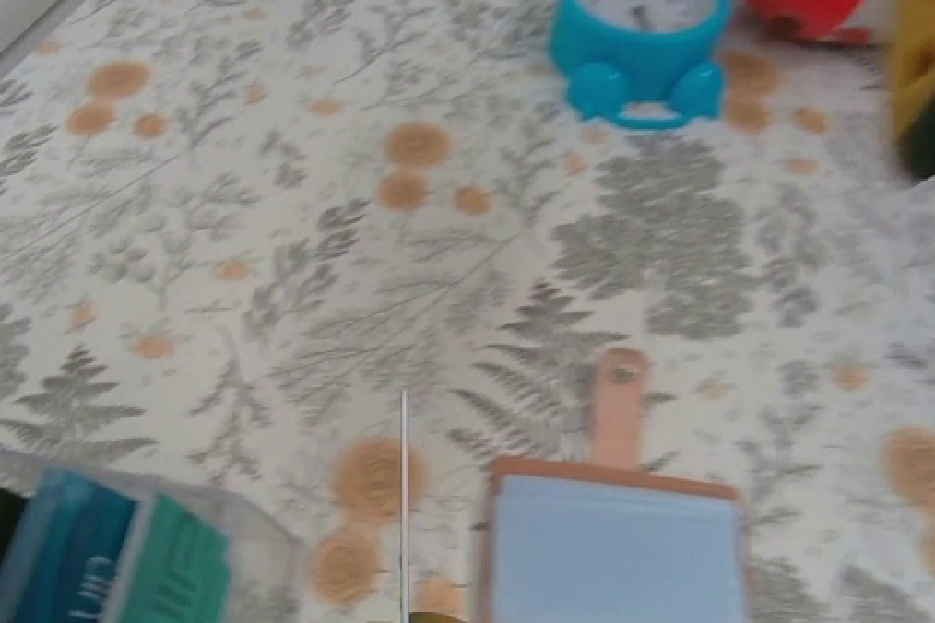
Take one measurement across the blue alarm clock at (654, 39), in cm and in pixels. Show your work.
True size ≈ 9.6 cm
Edge pixels: (553, 29), (715, 45)
Size in pixels = √((715 − 553)² + (45 − 29)²) = 163 px
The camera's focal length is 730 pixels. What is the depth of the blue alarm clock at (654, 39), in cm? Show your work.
Distance from the camera = focal length × true size / size in pixels = 730 × 9.6 / 163 = 43.0 cm
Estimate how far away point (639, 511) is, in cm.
29.4
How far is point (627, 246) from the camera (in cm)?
38.3
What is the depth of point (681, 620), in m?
0.27
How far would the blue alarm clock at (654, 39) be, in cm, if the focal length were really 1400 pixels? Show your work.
Distance from the camera = focal length × true size / size in pixels = 1400 × 9.6 / 163 = 82.5 cm
